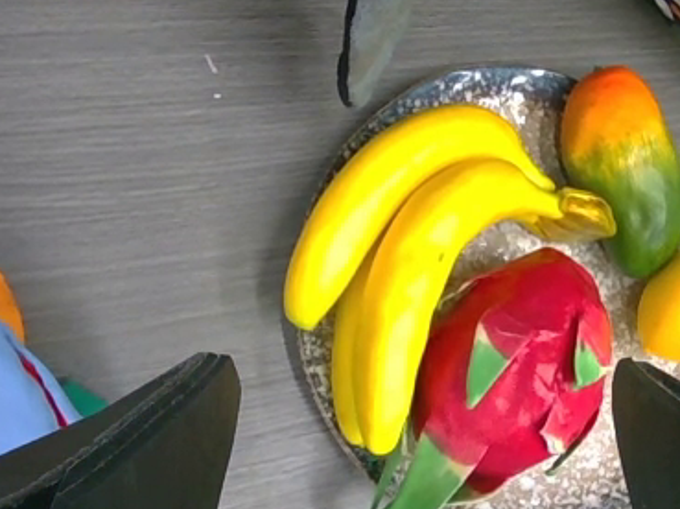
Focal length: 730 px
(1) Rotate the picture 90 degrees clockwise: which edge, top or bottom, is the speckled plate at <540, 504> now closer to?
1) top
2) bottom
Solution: 2
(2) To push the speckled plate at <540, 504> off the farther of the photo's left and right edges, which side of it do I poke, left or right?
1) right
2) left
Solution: 1
